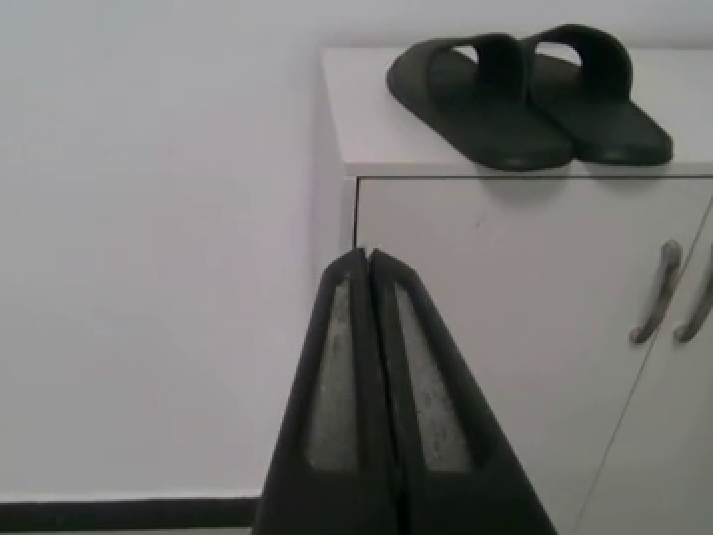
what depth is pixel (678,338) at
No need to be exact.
About 19 in
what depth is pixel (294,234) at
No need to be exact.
About 27 in
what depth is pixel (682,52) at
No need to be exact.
About 25 in
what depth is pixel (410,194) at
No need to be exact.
About 15 in
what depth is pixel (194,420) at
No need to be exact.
About 31 in
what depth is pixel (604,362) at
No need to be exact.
About 19 in
